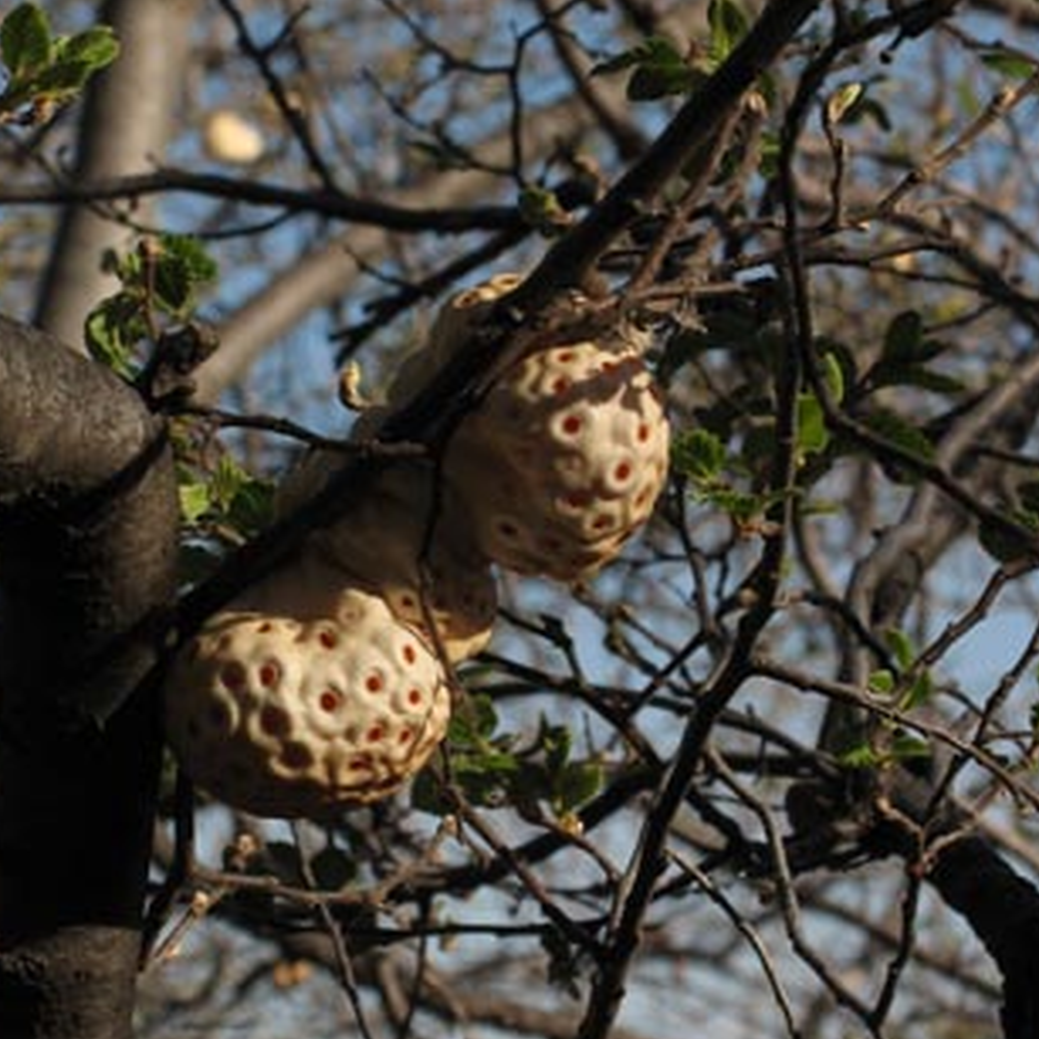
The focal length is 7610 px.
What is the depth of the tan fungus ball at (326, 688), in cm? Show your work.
Edges: (165, 692), (451, 692)
True size ≈ 4.5 cm
Size in the image = 451 − 165 = 286 px
Distance = focal length × true size / size in the image = 7610 × 4.5 / 286 = 119.7 cm
